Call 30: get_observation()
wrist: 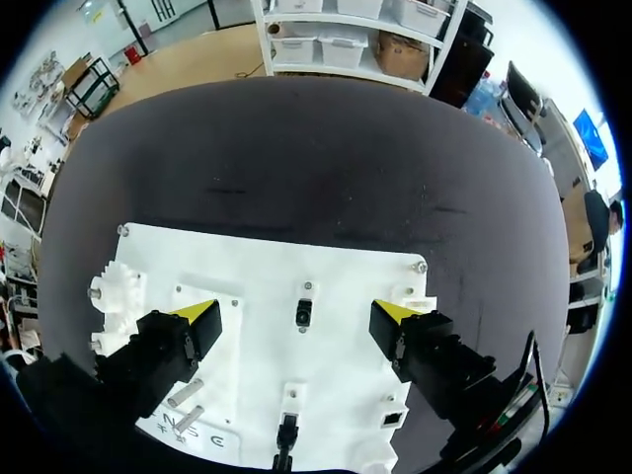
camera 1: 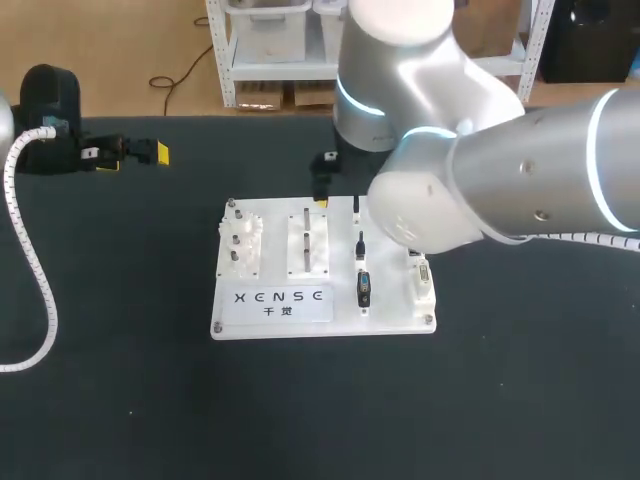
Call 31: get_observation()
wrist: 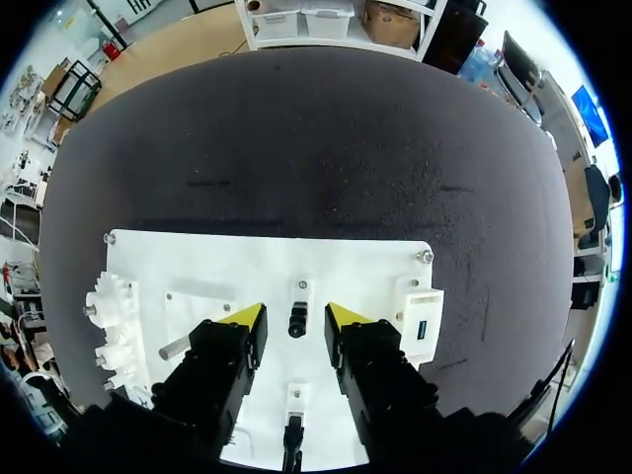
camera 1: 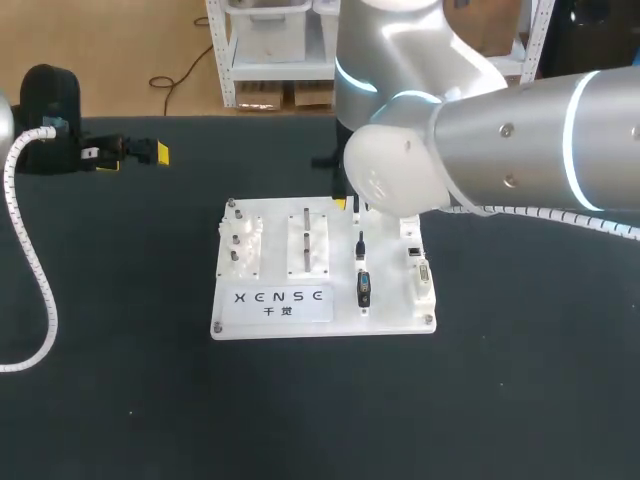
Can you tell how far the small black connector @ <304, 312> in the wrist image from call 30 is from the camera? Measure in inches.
approx. 4.6 inches

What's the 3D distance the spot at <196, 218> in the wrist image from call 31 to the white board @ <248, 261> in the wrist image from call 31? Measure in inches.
approx. 2.3 inches

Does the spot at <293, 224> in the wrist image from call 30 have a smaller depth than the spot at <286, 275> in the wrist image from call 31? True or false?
false

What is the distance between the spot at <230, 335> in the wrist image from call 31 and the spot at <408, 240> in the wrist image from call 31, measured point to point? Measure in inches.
approx. 5.2 inches

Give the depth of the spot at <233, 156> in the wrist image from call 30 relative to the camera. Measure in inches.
approx. 7.3 inches

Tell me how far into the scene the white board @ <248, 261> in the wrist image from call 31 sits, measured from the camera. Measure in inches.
approx. 5.4 inches

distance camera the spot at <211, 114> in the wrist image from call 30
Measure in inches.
approx. 8.1 inches

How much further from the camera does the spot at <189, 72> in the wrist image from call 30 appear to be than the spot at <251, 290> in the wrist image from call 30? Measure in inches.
approx. 43.5 inches

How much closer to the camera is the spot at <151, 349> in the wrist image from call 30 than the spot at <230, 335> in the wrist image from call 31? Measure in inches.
1.2 inches

